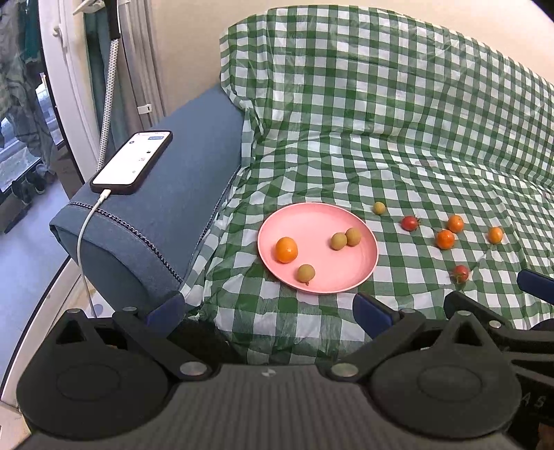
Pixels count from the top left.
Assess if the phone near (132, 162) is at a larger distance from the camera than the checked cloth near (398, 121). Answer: no
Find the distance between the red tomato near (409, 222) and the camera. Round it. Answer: Depth: 46 centimetres.
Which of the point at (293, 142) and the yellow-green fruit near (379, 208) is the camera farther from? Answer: Probably the point at (293, 142).
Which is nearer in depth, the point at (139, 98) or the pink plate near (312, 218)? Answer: Pretty sure it's the pink plate near (312, 218).
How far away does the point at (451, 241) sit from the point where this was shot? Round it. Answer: 41 centimetres, roughly.
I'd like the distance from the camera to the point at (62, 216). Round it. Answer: 25 centimetres.
